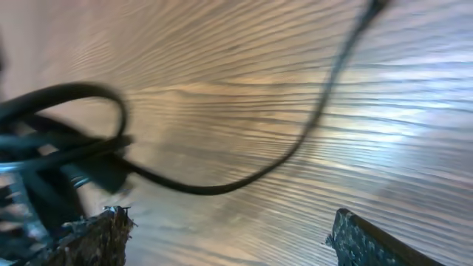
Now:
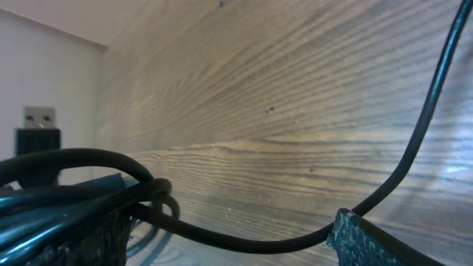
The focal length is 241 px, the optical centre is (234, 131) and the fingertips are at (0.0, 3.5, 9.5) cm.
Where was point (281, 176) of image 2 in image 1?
[237, 120]
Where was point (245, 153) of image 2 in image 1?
[201, 96]
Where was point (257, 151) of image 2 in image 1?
[214, 94]
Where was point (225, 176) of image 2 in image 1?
[179, 121]
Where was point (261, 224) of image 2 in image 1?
[213, 170]
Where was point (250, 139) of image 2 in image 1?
[208, 81]
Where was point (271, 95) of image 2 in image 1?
[234, 32]
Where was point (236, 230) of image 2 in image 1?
[187, 177]
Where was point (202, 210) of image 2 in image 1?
[154, 158]
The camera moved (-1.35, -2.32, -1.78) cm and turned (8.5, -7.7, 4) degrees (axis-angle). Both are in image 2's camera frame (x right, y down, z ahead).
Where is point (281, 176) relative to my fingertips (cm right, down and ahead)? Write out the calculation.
In image 1: (237, 120)
Lens distortion: small
Corrected for the turn = (237, 120) rotated by (-8.5, 7.7, -4) degrees = (270, 155)
Parallax in y = 155 - 176 = -21 px
Pixels from centre = 155 - 131 = 24 px
Depth = (focal length × move down - pixels from centre × move ahead) / parallax = (241 × (-2.32) - 24 × (-1.78)) / (-21) = (-559.12 - (-42.72)) / (-21) = -516.4 / (-21) = 24.6 cm
Right of the camera = (x - centre x) × depth / focal length = (281 - 234) × 24.6 / 241 = 4.8 cm
Down from the camera = (y - centre y) × depth / focal length = (176 - 131) × 24.6 / 241 = 4.6 cm
From the fingertips = (right, down, depth) - fingertips = (4.8, 4.6, 24.6) - (0.0, 3.5, 9.5) = (4.8, 1.1, 15.1) cm
Is that point where the fingertips would close? no
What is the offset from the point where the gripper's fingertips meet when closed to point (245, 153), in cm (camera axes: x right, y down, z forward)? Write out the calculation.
In image 1: (201, 96)
Lens distortion: small
Corrected for the turn = (201, 96) rotated by (-8.5, 7.7, -4) degrees = (233, 133)
Parallax in y = 133 - 153 = -20 px
Pixels from centre = 133 - 131 = 2 px
Depth = (focal length × move down - pixels from centre × move ahead) / parallax = (241 × (-2.32) - 2 × (-1.78)) / (-20) = (-559.12 - (-3.56)) / (-20) = -555.56 / (-20) = 27.8 cm
Right of the camera = (x - centre x) × depth / focal length = (245 - 234) × 27.8 / 241 = 1.3 cm
Down from the camera = (y - centre y) × depth / focal length = (153 - 131) × 27.8 / 241 = 2.5 cm
From the fingertips = (right, down, depth) - fingertips = (1.3, 2.5, 27.8) - (0.0, 3.5, 9.5) = (1.3, -1.0, 18.3) cm
Is that point where the fingertips would close? no
